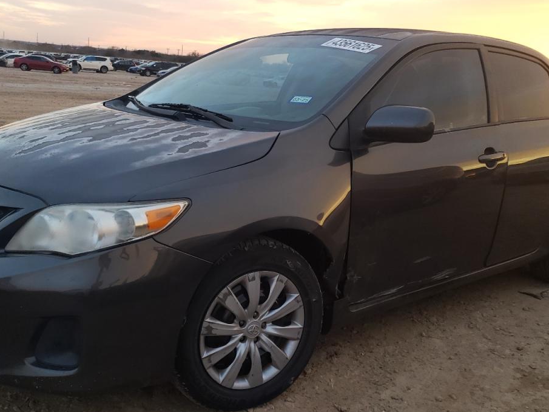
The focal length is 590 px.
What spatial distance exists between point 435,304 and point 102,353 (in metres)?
2.59

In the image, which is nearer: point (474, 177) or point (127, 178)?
point (127, 178)

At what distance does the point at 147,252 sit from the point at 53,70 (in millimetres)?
50895

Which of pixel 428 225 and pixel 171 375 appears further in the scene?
pixel 428 225

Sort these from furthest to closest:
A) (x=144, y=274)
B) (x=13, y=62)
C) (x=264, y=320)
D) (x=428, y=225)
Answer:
(x=13, y=62), (x=428, y=225), (x=264, y=320), (x=144, y=274)

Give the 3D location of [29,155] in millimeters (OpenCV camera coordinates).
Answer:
(-1054, -216, 2542)

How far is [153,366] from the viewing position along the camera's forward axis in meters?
2.31

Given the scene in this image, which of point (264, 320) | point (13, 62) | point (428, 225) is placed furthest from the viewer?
point (13, 62)

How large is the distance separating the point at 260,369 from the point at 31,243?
1.12 meters

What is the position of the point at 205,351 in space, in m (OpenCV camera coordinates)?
(-0.29, 0.61, 2.45)

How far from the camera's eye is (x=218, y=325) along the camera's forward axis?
244cm

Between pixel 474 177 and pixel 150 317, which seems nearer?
pixel 150 317

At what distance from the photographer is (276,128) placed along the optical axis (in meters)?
2.79

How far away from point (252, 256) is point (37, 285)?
0.84 meters

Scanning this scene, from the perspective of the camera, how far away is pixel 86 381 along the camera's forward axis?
219 cm

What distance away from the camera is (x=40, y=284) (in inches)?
82.2

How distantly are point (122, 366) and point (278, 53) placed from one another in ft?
7.03

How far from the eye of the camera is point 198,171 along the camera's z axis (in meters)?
2.38

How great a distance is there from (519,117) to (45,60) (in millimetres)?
51546

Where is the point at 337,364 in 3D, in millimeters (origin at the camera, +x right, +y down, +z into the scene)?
(339, 852, 3160)

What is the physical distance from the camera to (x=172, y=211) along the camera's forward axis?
225cm

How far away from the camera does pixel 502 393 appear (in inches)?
118

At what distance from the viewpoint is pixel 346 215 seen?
2780 mm
